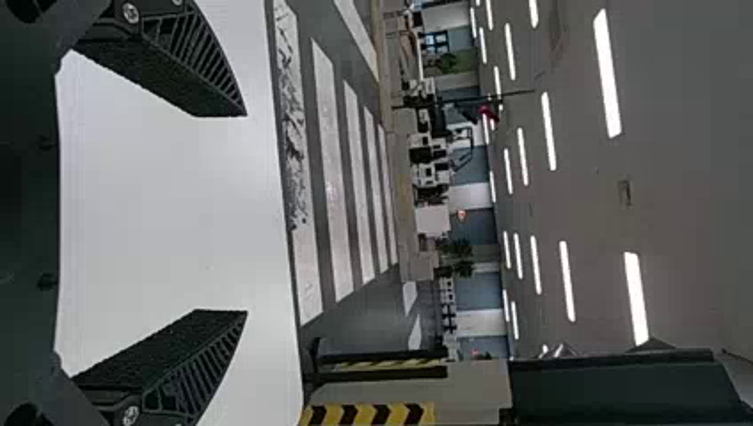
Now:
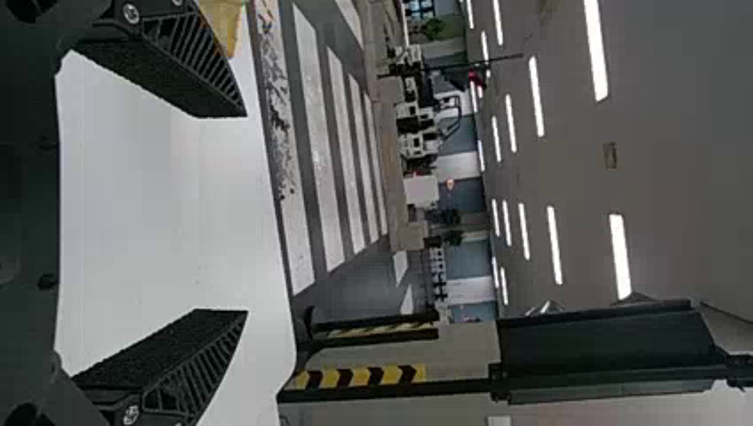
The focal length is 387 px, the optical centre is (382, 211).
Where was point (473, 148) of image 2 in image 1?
[484, 179]
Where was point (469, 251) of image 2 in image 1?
[480, 282]
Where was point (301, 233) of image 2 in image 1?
[310, 263]
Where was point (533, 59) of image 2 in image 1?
[545, 95]
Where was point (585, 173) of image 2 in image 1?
[598, 208]
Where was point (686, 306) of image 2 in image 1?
[708, 357]
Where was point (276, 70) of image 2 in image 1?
[293, 102]
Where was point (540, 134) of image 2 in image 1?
[553, 167]
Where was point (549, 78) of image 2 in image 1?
[562, 114]
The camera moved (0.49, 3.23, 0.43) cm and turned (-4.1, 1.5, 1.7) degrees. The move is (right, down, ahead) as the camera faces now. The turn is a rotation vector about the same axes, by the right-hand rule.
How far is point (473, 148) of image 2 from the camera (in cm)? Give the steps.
Same point in image 1: (484, 179)
Lens distortion: small
Without the rotation = (484, 179) rotated by (4.1, -1.5, -1.7) degrees = (473, 148)
Disparity in x = 473 - 473 = 0 px, too small to triangulate
Estimated depth: about 1253.6 cm
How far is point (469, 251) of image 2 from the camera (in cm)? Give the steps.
Same point in image 1: (480, 282)
Lens distortion: small
Without the rotation = (480, 282) rotated by (4.1, -1.5, -1.7) degrees = (470, 251)
Disparity in x = 470 - 469 = 1 px, too small to triangulate
Estimated depth: about 1250.4 cm
